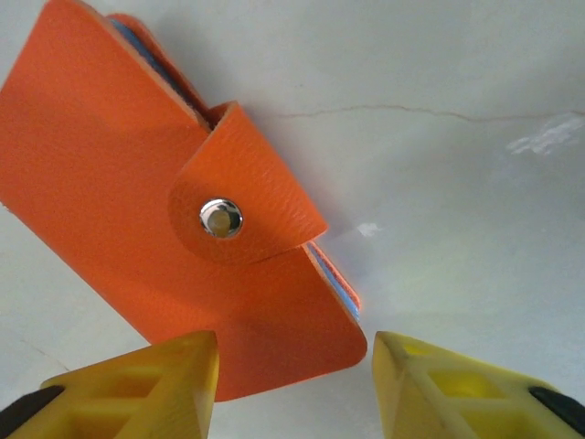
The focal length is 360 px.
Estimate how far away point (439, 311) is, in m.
0.101
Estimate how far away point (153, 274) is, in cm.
9.8
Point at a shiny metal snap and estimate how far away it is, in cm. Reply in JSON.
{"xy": [220, 215], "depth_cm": 8.0}
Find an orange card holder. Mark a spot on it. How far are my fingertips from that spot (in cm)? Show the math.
Where the fingertips would meet: at (295, 348), depth: about 9.4 cm
Orange card holder: at (116, 155), depth: about 8.1 cm
Ahead = object depth - fingertip depth = 8.1 - 9.4 = -1.3 cm
Right of the fingertips: about -4.1 cm
Down from the fingertips: about -4.8 cm
Total distance = sqrt(ahead^2 + right^2 + down^2) = sqrt((-1.3)^2 + (-4.1)^2 + (-4.8)^2) = 6.4 cm
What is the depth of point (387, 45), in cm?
7.1
